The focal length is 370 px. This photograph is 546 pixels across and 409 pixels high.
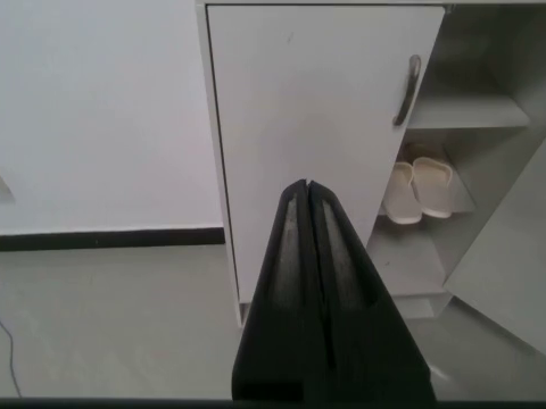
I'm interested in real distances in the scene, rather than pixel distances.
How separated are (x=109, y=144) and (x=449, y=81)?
2.326 ft

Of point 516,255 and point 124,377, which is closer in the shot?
point 516,255

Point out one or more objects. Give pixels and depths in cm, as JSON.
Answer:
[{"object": "shut door", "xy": [312, 102], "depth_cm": 45.5}]

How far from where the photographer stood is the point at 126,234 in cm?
105.3

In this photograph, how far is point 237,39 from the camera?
0.39 meters

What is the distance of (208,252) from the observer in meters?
1.10

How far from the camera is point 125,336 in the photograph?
934 mm

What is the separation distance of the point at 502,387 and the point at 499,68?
29.36 inches

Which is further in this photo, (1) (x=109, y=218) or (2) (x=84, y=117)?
(1) (x=109, y=218)

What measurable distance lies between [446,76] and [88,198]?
33.90 inches

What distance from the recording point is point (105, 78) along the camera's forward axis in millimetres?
722

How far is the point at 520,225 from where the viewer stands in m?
0.66

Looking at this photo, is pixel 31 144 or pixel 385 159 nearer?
pixel 385 159

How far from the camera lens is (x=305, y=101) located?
452mm

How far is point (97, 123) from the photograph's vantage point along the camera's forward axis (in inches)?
31.18

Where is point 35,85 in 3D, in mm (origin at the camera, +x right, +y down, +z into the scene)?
(-457, -229, 726)

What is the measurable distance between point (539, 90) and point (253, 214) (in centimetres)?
49.2

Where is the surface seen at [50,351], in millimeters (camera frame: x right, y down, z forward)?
(-539, 357, 907)
